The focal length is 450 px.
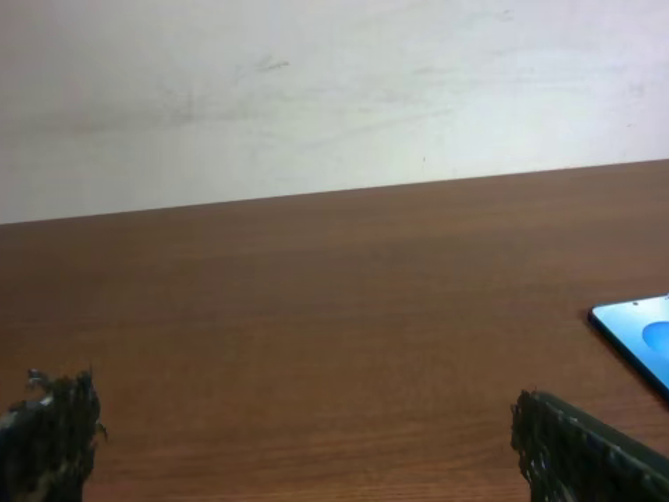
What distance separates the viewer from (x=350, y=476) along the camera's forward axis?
0.870ft

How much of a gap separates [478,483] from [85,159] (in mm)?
592

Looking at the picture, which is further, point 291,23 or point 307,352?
point 291,23

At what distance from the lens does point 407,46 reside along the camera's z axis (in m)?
0.541

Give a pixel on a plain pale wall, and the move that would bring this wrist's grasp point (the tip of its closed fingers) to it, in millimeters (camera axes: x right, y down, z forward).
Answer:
[285, 96], offset (-57, -227, 470)

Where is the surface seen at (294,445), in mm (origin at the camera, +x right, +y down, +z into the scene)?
(-25, 123, 286)

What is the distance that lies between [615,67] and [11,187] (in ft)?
2.644

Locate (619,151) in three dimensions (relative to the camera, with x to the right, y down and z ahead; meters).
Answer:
(0.382, -0.134, 0.620)

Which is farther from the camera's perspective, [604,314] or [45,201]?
[45,201]

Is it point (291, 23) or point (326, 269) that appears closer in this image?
point (326, 269)

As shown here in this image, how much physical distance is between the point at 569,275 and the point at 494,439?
0.676 feet

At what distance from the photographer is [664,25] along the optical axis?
0.542m

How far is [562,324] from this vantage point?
36.4cm

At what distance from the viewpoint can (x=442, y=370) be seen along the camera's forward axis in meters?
0.332

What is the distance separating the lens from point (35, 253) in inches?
21.60

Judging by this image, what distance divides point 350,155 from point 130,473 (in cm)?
45.1

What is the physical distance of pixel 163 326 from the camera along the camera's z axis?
0.402 meters

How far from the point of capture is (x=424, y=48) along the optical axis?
54.3 cm
